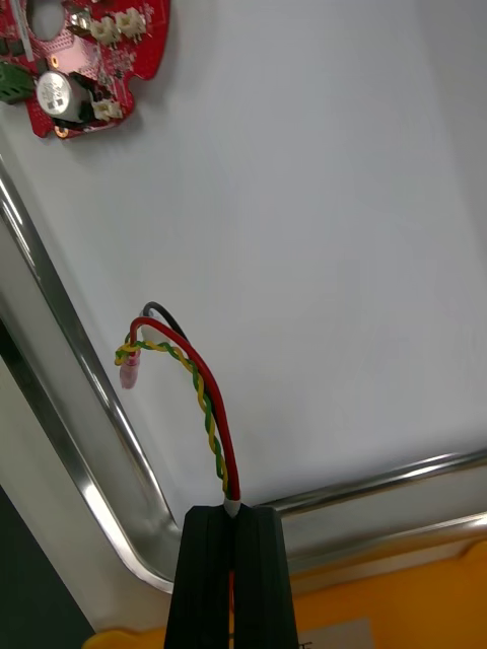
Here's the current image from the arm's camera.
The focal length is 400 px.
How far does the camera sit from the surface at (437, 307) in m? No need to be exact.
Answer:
0.18 metres
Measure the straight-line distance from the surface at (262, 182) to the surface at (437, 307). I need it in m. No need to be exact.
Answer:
0.10 metres
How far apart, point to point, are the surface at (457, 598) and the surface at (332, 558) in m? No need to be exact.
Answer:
0.07 metres
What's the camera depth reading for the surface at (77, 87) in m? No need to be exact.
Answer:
0.15 metres
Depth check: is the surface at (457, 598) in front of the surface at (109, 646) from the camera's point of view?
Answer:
yep
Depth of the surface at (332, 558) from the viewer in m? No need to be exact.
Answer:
0.19 metres
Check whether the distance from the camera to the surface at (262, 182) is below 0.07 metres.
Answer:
nope
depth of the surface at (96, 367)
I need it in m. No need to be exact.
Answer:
0.20 metres
